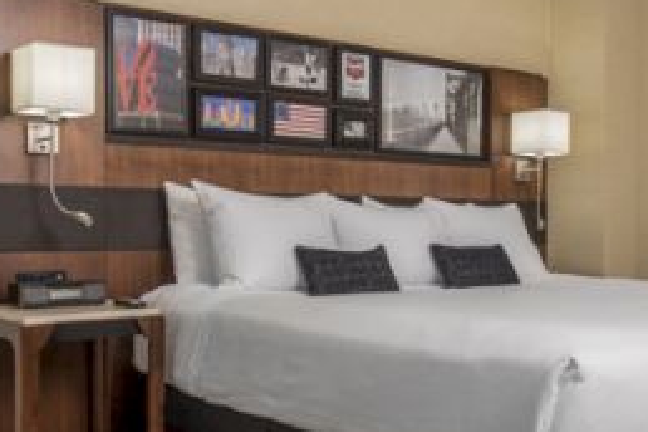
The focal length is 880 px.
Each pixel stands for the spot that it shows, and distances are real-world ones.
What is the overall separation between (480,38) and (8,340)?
322 centimetres

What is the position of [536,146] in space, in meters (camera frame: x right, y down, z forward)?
(1.19, -0.39, 4.89)

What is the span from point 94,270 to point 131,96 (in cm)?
74

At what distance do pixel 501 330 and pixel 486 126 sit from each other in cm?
302

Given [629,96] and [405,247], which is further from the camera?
[629,96]

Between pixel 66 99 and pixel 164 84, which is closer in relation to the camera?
pixel 66 99

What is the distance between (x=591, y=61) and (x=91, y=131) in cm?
303

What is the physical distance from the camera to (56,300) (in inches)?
126

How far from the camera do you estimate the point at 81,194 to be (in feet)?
11.8

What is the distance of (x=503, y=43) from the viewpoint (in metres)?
5.23

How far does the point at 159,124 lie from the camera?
383 cm

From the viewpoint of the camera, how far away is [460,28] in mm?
5039

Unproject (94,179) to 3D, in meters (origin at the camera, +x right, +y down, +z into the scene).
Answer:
(-0.92, -0.15, 3.62)

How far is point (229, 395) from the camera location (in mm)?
3040

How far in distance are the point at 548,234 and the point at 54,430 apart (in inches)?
125

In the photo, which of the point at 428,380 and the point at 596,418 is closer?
the point at 596,418

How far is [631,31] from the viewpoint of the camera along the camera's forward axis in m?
5.28

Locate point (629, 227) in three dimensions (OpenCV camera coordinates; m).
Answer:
(1.85, 0.07, 5.26)

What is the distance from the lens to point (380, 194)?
454 centimetres

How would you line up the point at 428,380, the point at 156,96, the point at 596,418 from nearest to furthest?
the point at 596,418 < the point at 428,380 < the point at 156,96

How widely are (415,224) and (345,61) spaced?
949 mm

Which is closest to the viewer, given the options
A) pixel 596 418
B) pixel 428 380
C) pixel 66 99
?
pixel 596 418

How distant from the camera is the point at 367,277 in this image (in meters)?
3.55
